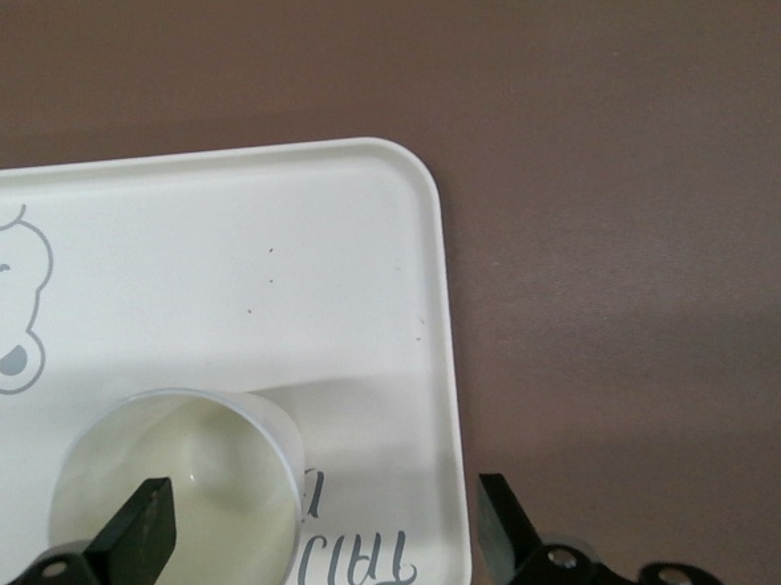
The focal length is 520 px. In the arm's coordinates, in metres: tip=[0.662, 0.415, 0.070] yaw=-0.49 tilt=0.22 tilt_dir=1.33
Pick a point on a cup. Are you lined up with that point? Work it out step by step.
Cup: pixel (227, 449)
Going straight down, the gripper lands at: (342, 445)
Offset right in the picture ≈ -0.052 m
Offset up in the picture ≈ -0.002 m
Picture right, in the arm's axes = (cos(yaw), sin(yaw)) = (cos(-0.49), sin(-0.49)) = (0.882, -0.471)
Picture up, in the arm's axes = (-sin(yaw), cos(yaw)) = (0.471, 0.882)
Move = offset right × picture right + offset up × picture up = -0.052 × (0.882, -0.471) + (-0.002) × (0.471, 0.882) = (-0.047, 0.023) m
New position = tip + move = (0.662, 0.415) + (-0.047, 0.023) = (0.615, 0.438) m
Length of the move = √((-0.047)² + 0.023²) = 0.052 m
Lined up (within 0.02 m)? 0.052 ≥ 0.02, so no
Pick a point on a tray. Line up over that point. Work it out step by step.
Tray: pixel (274, 272)
Going straight down, the gripper lands at: (342, 445)
Offset right in the picture ≈ -0.031 m
Offset up in the picture ≈ 0.079 m
Picture right, in the arm's axes = (cos(yaw), sin(yaw)) = (cos(-0.49), sin(-0.49)) = (0.882, -0.471)
Picture up, in the arm's axes = (-sin(yaw), cos(yaw)) = (0.471, 0.882)
Move = offset right × picture right + offset up × picture up = -0.031 × (0.882, -0.471) + 0.079 × (0.471, 0.882) = (0.010, 0.084) m
New position = tip + move = (0.662, 0.415) + (0.010, 0.084) = (0.672, 0.499) m
Length of the move = √(0.010² + 0.084²) = 0.085 m
Lined up already (within 0.02 m)? 0.085 ≥ 0.02, so no
